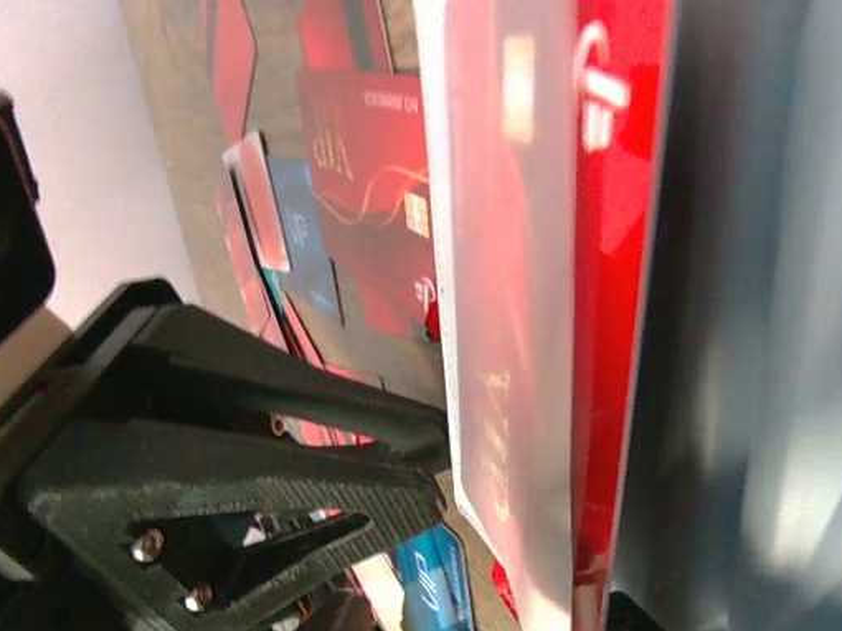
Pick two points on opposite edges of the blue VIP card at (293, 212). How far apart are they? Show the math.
Real size ≈ 5.2 cm
Endpoints: (283, 158), (311, 302)
Size in pixels = √((311 - 283)² + (302 - 158)²) = 147 px
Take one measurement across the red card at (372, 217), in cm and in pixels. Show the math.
Real size ≈ 6.6 cm
Endpoints: (357, 72), (384, 330)
Size in pixels = √((384 - 357)² + (330 - 72)²) = 259 px
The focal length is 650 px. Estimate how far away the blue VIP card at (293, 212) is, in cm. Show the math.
Distance = focal length × real size / size in pixels = 650 × 5.2 / 147 = 23.0 cm
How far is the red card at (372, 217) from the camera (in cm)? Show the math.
Distance = focal length × real size / size in pixels = 650 × 6.6 / 259 = 16.6 cm
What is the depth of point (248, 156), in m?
0.265
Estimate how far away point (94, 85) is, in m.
0.576
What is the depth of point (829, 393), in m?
0.065
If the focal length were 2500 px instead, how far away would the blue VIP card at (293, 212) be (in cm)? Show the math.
Distance = focal length × real size / size in pixels = 2500 × 5.2 / 147 = 88.4 cm
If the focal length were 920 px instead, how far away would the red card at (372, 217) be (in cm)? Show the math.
Distance = focal length × real size / size in pixels = 920 × 6.6 / 259 = 23.4 cm
